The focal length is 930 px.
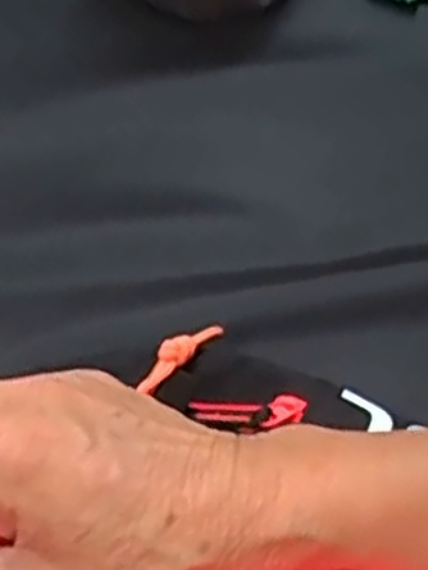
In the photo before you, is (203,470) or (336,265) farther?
(336,265)

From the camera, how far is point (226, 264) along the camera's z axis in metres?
0.421

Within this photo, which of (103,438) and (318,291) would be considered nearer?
(103,438)

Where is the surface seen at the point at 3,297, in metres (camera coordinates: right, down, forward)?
(-0.095, 0.007, 0.435)

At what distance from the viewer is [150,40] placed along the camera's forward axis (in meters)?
0.514

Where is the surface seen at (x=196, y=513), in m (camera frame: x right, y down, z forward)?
(-0.005, 0.067, 0.268)

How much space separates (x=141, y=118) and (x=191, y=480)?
0.800 feet

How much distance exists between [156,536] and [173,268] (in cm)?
17.7

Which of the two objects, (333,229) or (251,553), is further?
(333,229)

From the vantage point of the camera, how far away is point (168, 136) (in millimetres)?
468

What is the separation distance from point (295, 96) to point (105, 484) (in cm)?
28.4

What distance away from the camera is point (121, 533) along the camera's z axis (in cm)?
26.6

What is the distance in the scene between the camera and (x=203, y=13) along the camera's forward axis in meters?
0.530

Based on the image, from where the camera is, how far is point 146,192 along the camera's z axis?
0.449 meters

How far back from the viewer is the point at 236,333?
0.386 m

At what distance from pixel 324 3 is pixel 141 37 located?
0.105 meters

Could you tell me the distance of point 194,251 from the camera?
1.402 feet

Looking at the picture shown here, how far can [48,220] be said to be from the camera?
0.452m

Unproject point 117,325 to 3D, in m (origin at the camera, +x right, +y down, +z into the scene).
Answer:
(-0.042, 0.019, 0.414)

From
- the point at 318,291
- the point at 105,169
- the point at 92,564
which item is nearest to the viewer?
the point at 92,564

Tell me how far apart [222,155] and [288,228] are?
5.7 cm

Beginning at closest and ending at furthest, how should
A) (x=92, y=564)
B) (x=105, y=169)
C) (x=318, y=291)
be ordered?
(x=92, y=564) → (x=318, y=291) → (x=105, y=169)

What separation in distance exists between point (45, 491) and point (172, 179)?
8.54 inches
